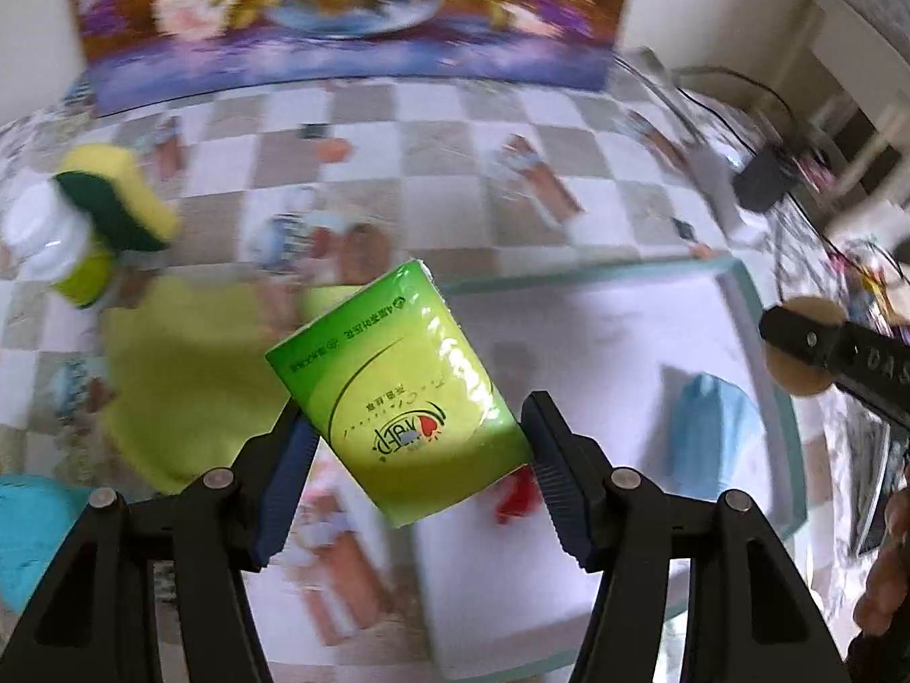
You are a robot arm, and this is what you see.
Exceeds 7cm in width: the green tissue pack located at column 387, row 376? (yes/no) no
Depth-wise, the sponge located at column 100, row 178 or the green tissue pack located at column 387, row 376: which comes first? the green tissue pack
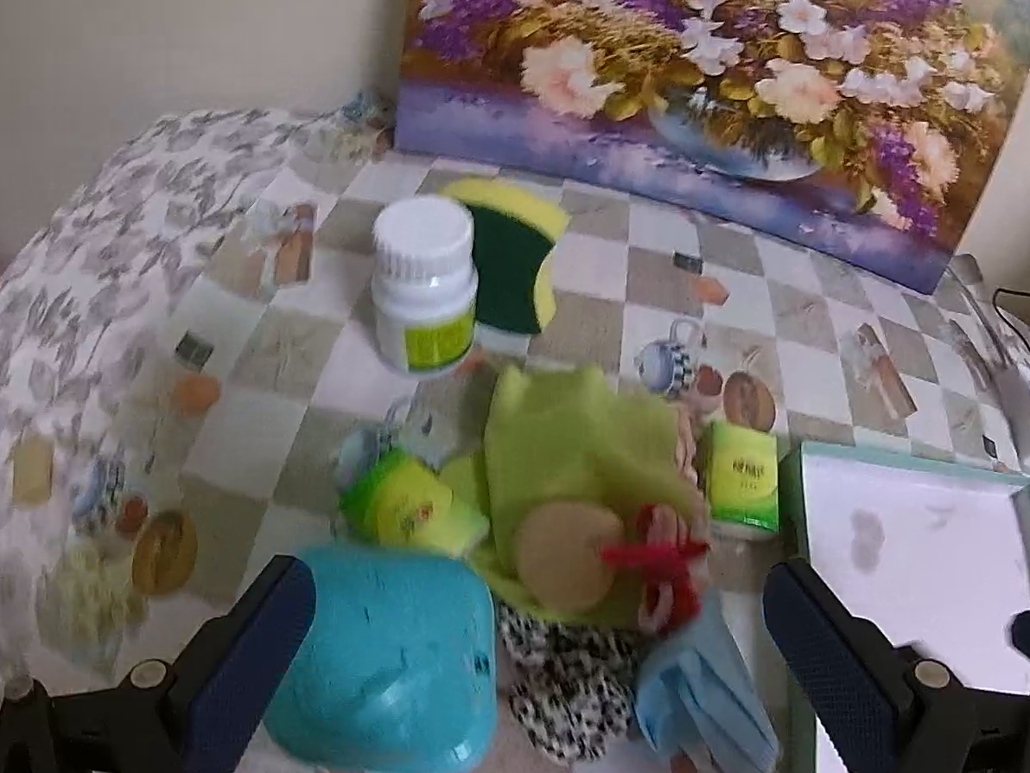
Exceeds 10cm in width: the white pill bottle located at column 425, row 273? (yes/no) no
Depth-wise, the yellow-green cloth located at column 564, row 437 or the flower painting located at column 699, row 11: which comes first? the yellow-green cloth
